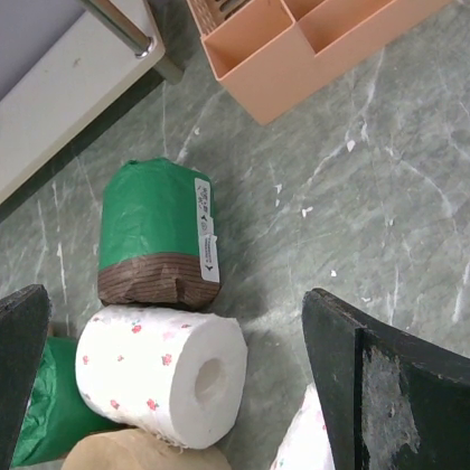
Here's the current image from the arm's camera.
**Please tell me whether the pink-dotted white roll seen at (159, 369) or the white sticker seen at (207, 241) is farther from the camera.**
the white sticker

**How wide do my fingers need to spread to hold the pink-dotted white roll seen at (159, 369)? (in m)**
roughly 0.099 m

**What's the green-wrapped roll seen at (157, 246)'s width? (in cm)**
roughly 10.9 cm

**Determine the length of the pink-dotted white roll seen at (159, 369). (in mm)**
roughly 148 mm

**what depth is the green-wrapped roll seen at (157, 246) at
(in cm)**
roughly 38.4 cm

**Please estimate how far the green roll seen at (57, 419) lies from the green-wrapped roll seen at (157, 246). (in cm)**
roughly 17.3 cm

